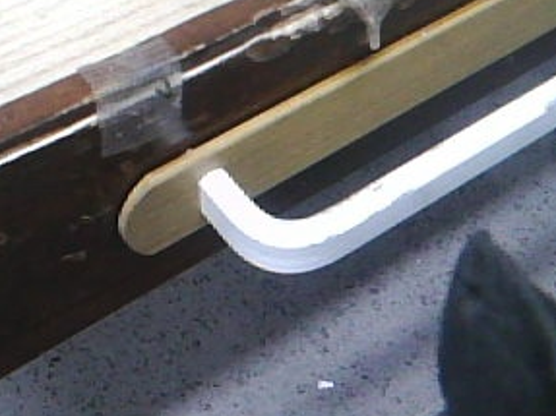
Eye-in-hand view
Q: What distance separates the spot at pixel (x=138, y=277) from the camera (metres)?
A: ~0.241 metres
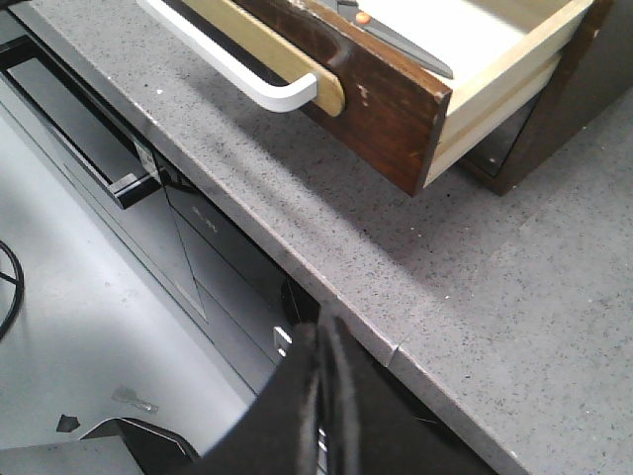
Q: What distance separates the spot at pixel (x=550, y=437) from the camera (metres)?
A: ~0.312 metres
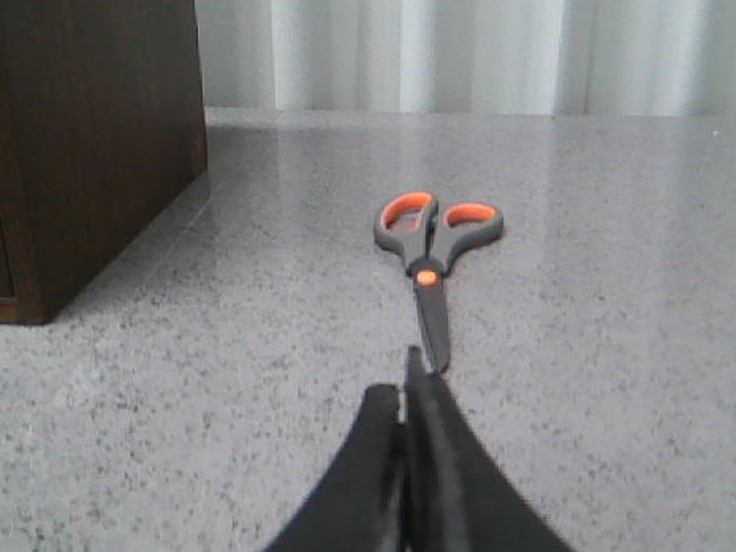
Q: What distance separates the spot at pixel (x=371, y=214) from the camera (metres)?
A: ~0.504 metres
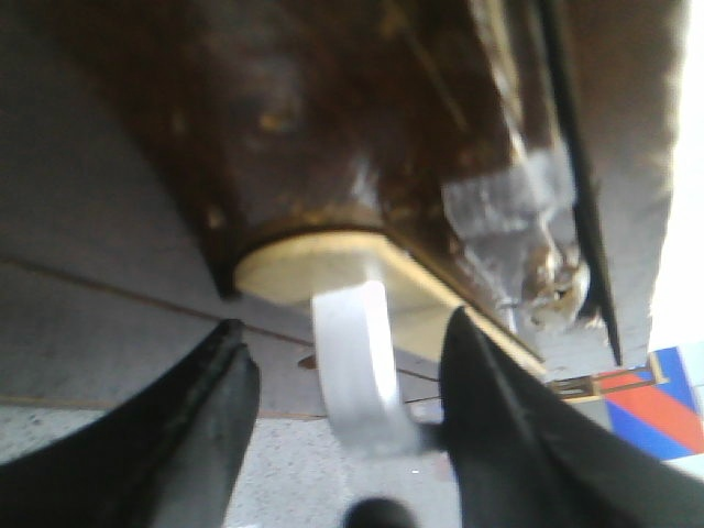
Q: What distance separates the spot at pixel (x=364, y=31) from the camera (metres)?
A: ~0.062 metres
